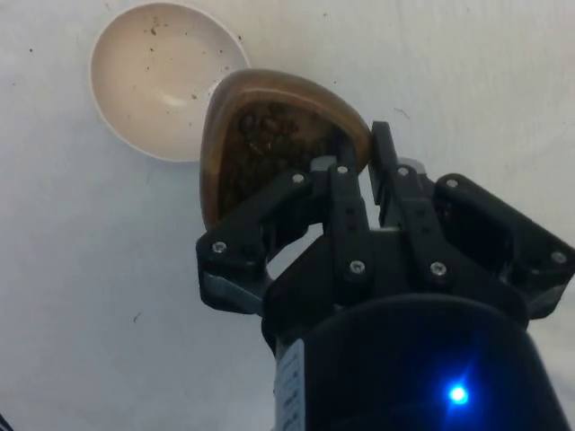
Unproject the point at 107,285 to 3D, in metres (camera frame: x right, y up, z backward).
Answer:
(-0.190, -0.063, -0.575)

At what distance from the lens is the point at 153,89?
0.447m

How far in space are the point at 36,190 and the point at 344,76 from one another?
0.301 metres

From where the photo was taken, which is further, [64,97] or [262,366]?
[262,366]

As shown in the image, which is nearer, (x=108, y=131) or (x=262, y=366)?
(x=108, y=131)

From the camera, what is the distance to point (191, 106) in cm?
45.4

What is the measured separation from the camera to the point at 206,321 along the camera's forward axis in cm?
60.1

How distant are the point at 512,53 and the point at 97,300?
0.463 meters

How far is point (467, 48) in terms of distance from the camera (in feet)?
1.419

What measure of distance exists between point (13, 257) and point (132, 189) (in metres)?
0.156

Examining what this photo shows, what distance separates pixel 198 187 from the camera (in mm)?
506

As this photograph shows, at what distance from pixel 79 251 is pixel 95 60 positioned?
0.229 meters

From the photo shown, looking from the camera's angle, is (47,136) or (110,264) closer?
(47,136)

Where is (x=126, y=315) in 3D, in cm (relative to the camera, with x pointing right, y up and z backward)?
(-17.8, -9.9, -59.8)

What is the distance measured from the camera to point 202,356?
0.631 meters

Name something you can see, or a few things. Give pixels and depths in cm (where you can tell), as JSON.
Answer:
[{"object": "white bowl", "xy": [162, 76], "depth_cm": 44.4}, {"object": "brown wooden cup", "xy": [260, 135]}]

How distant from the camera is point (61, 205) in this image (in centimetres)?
52.1

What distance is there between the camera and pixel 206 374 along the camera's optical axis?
649 millimetres
